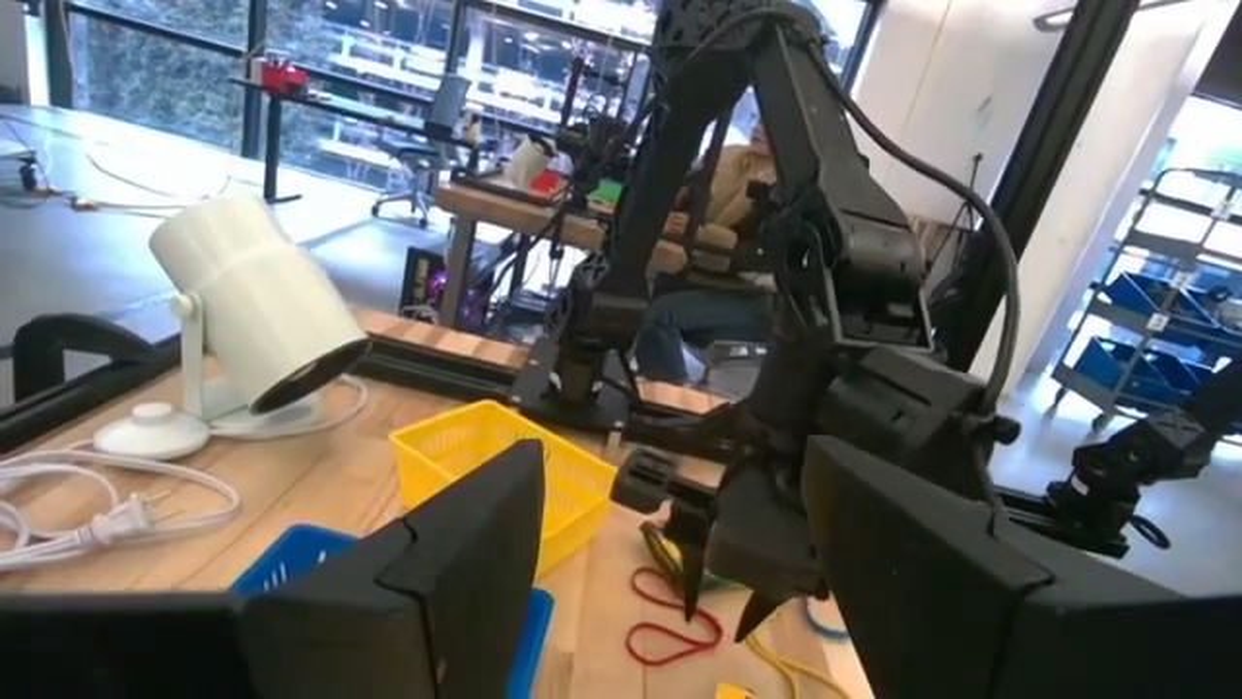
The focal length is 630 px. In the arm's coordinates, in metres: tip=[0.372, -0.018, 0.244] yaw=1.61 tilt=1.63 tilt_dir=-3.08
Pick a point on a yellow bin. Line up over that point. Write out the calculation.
Yellow bin: pixel (447, 445)
Going straight down, the gripper lands: below the picture
Error right in the picture ≈ -0.112 m
Error up in the picture ≈ 0.369 m
Picture right, in the arm's axes = (cos(yaw), sin(yaw)) = (cos(1.61), sin(1.61)) = (-0.039, 0.999)
Picture up, in the arm's axes = (-sin(yaw), cos(yaw)) = (-0.999, -0.039)
Move = error right × picture right + error up × picture up = -0.112 × (-0.039, 0.999) + 0.369 × (-0.999, -0.039) = (-0.364, -0.126) m
New position = tip + move = (0.372, -0.018) + (-0.364, -0.126) = (0.008, -0.144) m
Length of the move = √((-0.364)² + (-0.126)²) = 0.385 m
Lined up to begin with (within 0.02 m)? 0.385 ≥ 0.02, so no
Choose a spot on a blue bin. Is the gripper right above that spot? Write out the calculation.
Blue bin: pixel (307, 542)
Going straight down, the gripper lands: below the picture
Error right in the picture ≈ -0.145 m
Error up in the picture ≈ 0.202 m
Picture right, in the arm's axes = (cos(yaw), sin(yaw)) = (cos(1.61), sin(1.61)) = (-0.039, 0.999)
Picture up, in the arm's axes = (-sin(yaw), cos(yaw)) = (-0.999, -0.039)
Move = error right × picture right + error up × picture up = -0.145 × (-0.039, 0.999) + 0.202 × (-0.999, -0.039) = (-0.196, -0.153) m
New position = tip + move = (0.372, -0.018) + (-0.196, -0.153) = (0.176, -0.171) m
Length of the move = √((-0.196)² + (-0.153)²) = 0.249 m
Lined up (within 0.02 m)? 0.249 ≥ 0.02, so no
